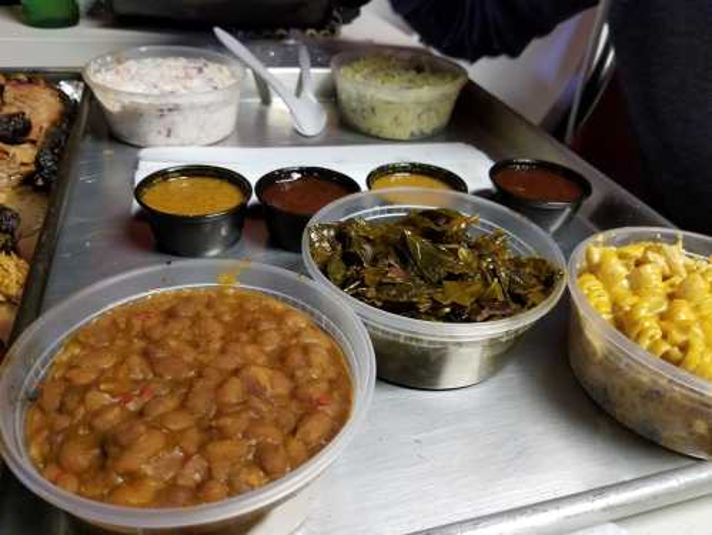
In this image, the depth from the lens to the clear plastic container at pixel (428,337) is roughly 43.7 centimetres.
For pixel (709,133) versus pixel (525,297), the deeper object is pixel (709,133).
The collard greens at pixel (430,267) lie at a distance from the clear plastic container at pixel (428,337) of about 4.4 centimetres.
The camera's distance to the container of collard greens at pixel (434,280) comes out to 46.2 centimetres.
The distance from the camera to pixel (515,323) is 44.4 centimetres.
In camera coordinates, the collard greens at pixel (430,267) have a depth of 46.8 centimetres.
